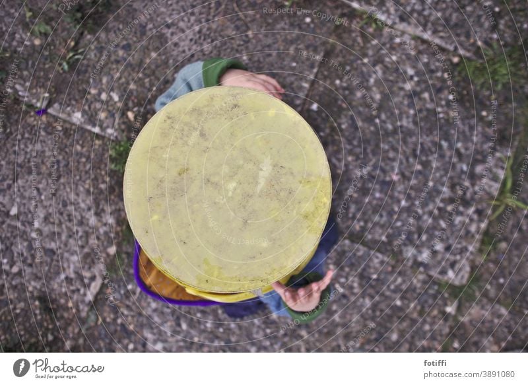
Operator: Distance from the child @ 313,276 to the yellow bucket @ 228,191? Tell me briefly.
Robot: Between the yellow bucket @ 228,191 and the child @ 313,276, the distance is 22.9 centimetres.
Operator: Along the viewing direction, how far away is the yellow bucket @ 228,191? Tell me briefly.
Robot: In this image, the depth of the yellow bucket @ 228,191 is roughly 80.2 centimetres.
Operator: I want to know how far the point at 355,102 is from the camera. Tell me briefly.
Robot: The range from the camera to the point at 355,102 is 98.2 centimetres.
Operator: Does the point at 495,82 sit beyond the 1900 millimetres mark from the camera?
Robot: Nope
